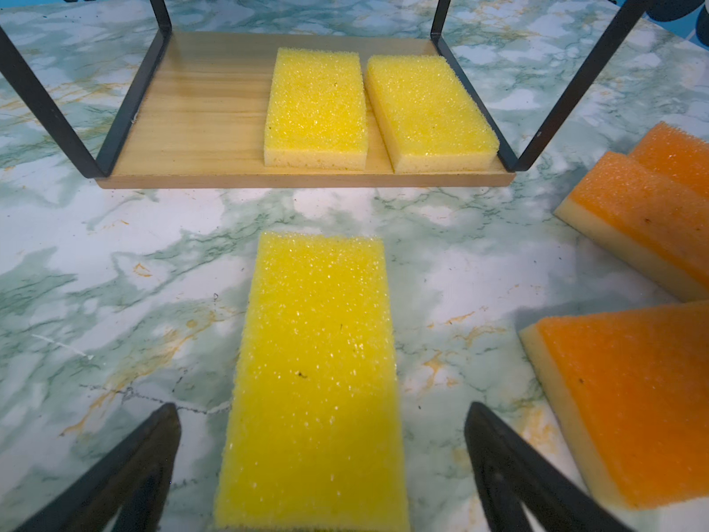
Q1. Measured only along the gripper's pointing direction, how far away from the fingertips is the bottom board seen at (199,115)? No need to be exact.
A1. 7 in forward.

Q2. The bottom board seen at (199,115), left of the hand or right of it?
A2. Left, I think.

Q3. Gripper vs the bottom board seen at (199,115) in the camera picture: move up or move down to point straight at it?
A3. Up, as the camera sees it.

